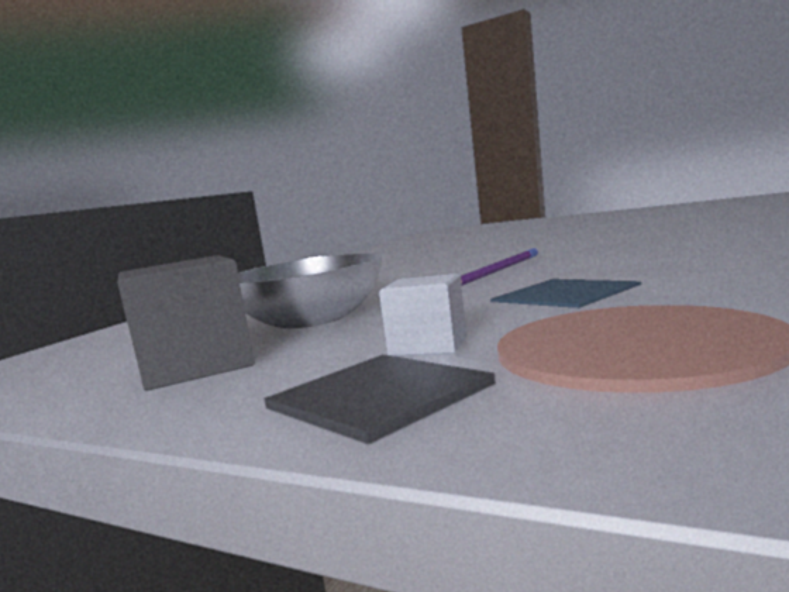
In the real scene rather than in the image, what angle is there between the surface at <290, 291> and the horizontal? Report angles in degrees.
72
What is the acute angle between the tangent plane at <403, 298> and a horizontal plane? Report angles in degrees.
89
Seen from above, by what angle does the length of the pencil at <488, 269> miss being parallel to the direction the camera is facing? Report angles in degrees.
38
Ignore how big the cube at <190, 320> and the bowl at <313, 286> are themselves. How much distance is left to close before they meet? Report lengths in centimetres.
1.1
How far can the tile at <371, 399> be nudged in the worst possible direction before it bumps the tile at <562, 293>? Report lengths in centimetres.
10.4
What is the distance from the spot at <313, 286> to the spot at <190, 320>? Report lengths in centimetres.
7.3
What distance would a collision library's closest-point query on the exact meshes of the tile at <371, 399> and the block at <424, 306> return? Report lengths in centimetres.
0.9
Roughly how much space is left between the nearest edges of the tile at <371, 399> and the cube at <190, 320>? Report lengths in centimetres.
5.6
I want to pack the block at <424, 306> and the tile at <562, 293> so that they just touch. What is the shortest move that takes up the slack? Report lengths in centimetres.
6.2
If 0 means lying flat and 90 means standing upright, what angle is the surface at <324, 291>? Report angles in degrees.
66
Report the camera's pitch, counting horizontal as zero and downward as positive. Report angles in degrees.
10
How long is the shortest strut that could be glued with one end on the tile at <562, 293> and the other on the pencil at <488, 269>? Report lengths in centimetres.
5.1
